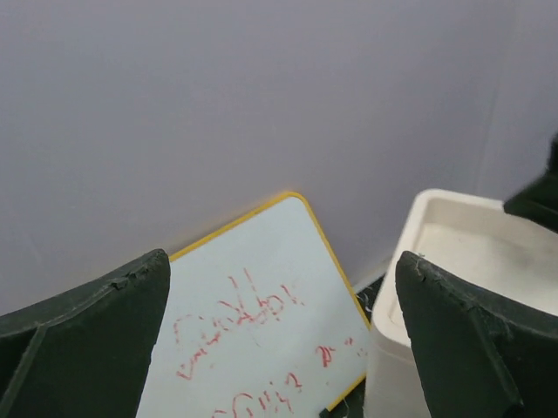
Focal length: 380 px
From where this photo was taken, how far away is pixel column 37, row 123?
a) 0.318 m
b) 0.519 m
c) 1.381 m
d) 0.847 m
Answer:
a)
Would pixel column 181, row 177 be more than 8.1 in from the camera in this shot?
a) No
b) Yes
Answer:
b)
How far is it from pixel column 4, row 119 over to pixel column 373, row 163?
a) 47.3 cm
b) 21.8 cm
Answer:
a)
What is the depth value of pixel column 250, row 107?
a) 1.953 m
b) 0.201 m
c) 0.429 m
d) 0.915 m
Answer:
c)
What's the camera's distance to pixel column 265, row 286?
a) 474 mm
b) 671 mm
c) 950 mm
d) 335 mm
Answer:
a)
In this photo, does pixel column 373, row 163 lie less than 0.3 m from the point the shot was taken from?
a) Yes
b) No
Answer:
b)
